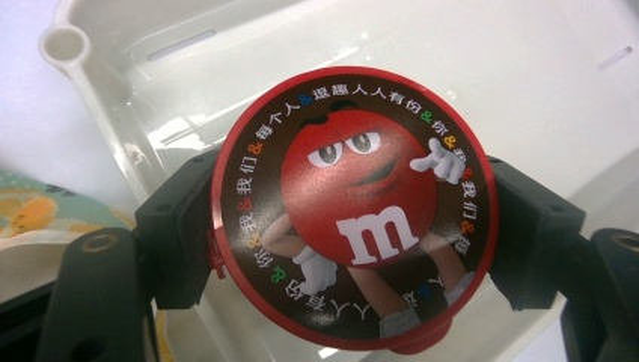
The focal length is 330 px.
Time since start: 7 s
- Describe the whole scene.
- A round red and brown container with a cartoon candy character and Chinese writing on its lid sits between two dark gripper jaws. Below it is a shiny white plastic tray or bin. At the left edge there is something with a green and orange pattern.
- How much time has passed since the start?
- 7 s
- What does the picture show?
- A gripper's dark jaws are on either side of a round M&M's container with a red cartoon character on its lid, above a white plastic tray.
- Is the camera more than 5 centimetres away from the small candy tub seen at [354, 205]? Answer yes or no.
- Yes
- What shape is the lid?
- Round
